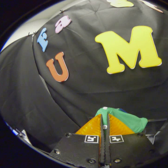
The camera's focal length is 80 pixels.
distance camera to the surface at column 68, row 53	0.546 m
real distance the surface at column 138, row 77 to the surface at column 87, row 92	0.438 m
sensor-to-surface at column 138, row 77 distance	0.377 m
